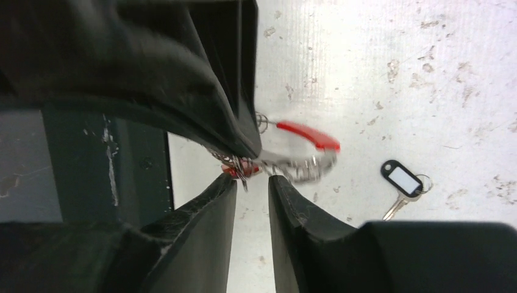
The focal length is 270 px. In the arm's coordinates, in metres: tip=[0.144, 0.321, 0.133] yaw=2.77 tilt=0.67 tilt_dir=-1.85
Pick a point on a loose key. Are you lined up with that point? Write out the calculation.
Loose key: pixel (403, 182)
Where the gripper would land if lowered vertically: (262, 138)
Error right in the image ≈ 0.146 m
Error up in the image ≈ -0.044 m
Image right, in the arm's axes = (cos(yaw), sin(yaw)) = (cos(2.77), sin(2.77)) = (-0.932, 0.363)
Image up, in the arm's axes = (-sin(yaw), cos(yaw)) = (-0.363, -0.932)
Move = error right × image right + error up × image up = 0.146 × (-0.932, 0.363) + (-0.044) × (-0.363, -0.932) = (-0.120, 0.094) m
Target = tip + move = (0.144, 0.321) + (-0.120, 0.094) = (0.024, 0.415) m
Length of the move = √((-0.120)² + 0.094²) = 0.152 m
Lined up (within 0.02 m)? 0.152 ≥ 0.02, so no
